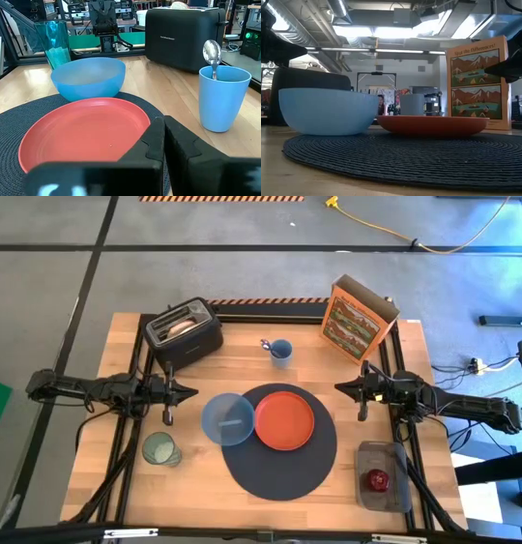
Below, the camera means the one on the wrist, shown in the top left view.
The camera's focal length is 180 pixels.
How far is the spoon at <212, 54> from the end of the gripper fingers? I'd put it at 10.2 inches.
